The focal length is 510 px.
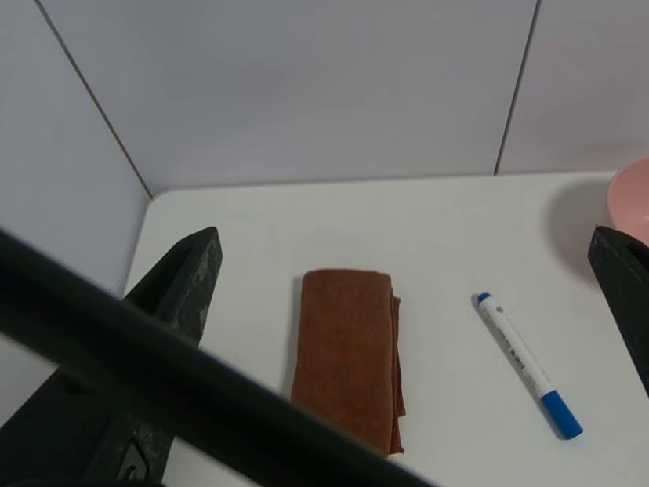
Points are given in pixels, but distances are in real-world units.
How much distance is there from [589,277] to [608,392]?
4.67 inches

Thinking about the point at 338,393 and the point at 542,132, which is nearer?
the point at 338,393

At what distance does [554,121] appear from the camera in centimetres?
50.7

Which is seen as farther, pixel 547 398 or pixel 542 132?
pixel 542 132

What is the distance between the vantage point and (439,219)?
0.547m

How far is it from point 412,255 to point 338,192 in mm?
122

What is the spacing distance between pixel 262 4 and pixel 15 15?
0.186 m

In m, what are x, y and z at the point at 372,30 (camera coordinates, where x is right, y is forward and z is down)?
(0.043, 0.438, -0.184)

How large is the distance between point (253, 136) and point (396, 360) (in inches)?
10.81

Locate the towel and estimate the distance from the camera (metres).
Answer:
(346, 354), 0.421 metres

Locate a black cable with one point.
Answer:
(177, 392)

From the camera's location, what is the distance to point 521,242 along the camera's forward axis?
20.33 inches

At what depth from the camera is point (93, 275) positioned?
498mm

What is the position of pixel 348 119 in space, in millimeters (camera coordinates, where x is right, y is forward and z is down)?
(26, 518, -126)

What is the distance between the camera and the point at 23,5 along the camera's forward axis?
0.414 m

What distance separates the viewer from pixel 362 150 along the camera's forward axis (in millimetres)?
552

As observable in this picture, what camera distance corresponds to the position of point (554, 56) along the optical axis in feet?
1.462

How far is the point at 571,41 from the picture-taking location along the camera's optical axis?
43.4cm

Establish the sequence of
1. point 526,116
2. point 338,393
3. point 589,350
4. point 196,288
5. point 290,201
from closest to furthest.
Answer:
point 196,288 < point 338,393 < point 589,350 < point 526,116 < point 290,201
